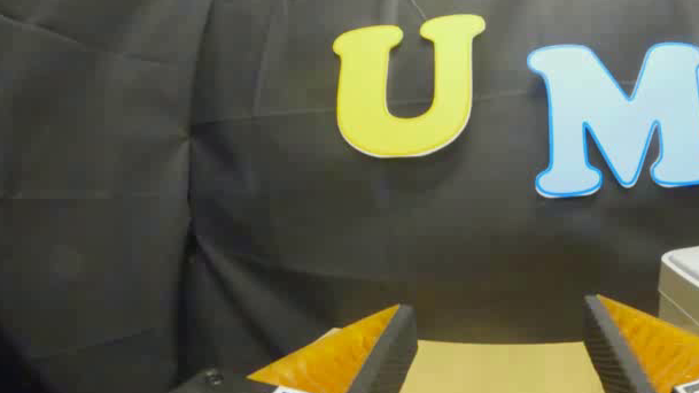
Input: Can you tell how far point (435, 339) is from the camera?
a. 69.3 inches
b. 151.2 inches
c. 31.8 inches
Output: c.
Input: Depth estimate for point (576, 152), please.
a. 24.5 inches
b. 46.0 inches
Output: a.
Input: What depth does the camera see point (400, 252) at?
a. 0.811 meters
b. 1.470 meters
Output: a.
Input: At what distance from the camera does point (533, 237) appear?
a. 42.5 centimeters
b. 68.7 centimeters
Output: b.
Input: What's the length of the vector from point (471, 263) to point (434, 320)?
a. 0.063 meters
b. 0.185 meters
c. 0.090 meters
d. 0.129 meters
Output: b.
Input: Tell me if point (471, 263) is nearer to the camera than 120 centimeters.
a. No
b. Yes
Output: b.
